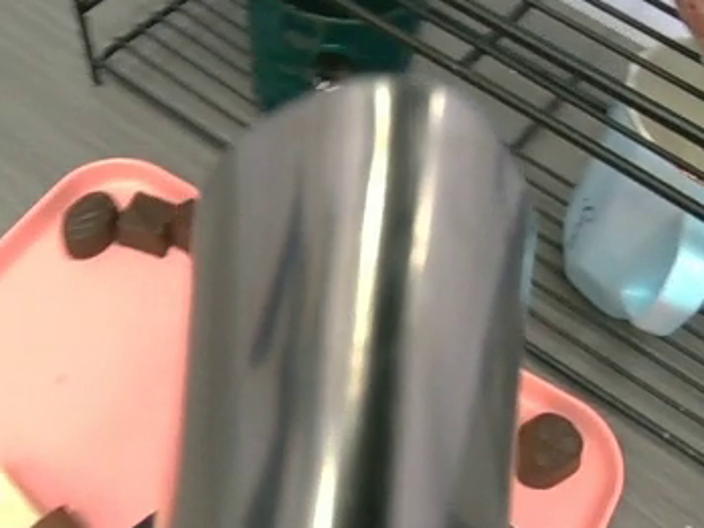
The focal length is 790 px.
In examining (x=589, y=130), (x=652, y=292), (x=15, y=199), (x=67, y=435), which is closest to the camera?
(x=652, y=292)

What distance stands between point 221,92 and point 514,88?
0.172 metres

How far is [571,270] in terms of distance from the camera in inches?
14.60

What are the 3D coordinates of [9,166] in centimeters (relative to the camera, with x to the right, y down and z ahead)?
(-18.0, -5.0, 42.1)

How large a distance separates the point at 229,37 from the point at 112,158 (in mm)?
117

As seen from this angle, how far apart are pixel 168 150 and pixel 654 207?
0.254 metres

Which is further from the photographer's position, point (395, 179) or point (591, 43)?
point (591, 43)

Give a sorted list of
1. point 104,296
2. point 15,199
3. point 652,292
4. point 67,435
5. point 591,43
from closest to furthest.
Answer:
point 652,292, point 67,435, point 104,296, point 15,199, point 591,43

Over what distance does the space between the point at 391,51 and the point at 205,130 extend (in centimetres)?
11.8

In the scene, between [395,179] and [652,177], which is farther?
[652,177]

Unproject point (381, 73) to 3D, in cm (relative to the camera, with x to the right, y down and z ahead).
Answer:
(1.4, -8.9, 38.7)

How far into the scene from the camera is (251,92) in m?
0.459

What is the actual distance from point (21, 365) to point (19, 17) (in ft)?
0.769

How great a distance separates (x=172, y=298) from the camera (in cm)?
38.2

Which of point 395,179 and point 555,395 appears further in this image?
point 555,395

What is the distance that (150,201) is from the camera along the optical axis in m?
0.395

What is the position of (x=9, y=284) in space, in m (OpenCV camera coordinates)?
(-0.164, 0.010, 0.379)

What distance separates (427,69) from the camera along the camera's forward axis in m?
0.484

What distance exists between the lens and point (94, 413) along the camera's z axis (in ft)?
1.134

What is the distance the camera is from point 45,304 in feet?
1.228

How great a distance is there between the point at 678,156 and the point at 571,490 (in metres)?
0.155

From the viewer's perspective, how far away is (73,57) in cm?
46.8

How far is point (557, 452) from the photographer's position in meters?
0.341
